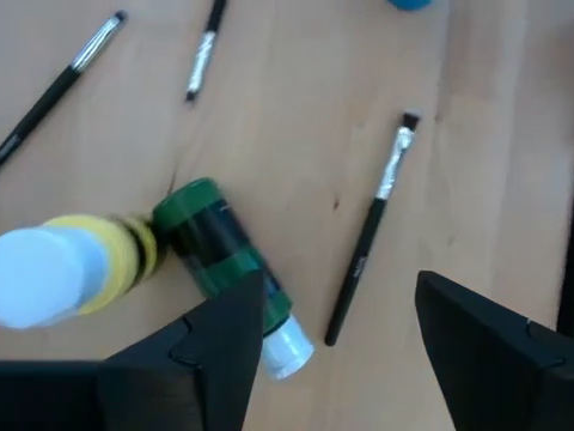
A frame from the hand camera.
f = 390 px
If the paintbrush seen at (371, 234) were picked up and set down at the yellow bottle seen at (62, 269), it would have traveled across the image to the left.
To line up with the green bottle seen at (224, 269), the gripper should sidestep left.
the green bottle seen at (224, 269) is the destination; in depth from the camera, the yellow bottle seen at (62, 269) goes farther
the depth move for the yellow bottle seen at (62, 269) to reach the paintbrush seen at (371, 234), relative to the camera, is farther
